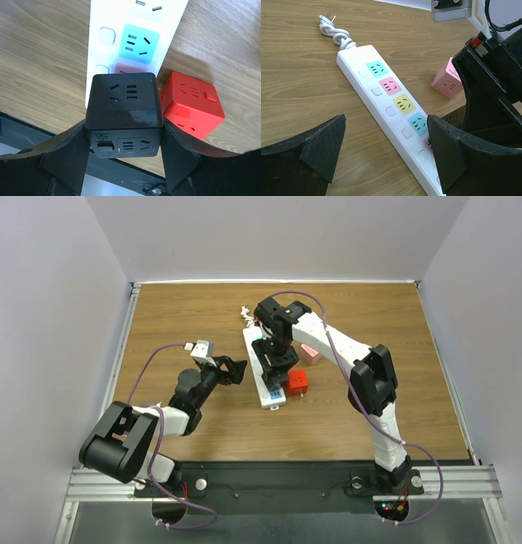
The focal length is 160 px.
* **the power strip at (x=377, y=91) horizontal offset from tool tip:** 19 mm left
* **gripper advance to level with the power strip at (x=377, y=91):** 99 mm
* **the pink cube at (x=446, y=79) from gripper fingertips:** 237 mm
